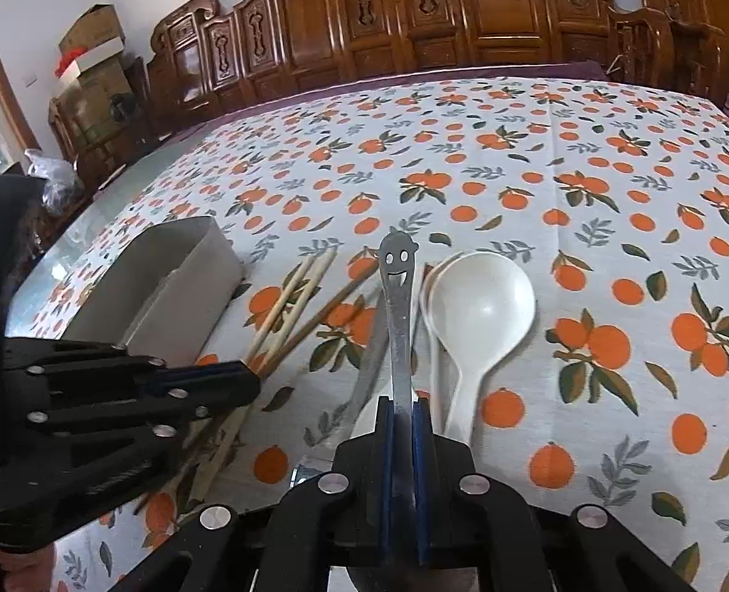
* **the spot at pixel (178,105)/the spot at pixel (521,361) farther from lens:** spot at pixel (178,105)
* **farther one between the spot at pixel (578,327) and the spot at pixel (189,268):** spot at pixel (189,268)
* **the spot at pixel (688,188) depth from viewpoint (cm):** 23.0
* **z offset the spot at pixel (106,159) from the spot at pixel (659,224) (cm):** 129.0
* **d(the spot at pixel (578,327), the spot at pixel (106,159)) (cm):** 208.1
